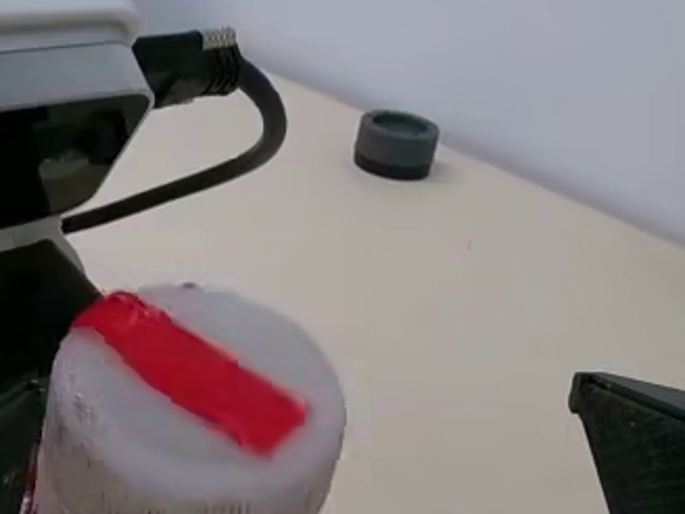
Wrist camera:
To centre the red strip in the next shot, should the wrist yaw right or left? left
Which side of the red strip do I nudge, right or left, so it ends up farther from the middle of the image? right
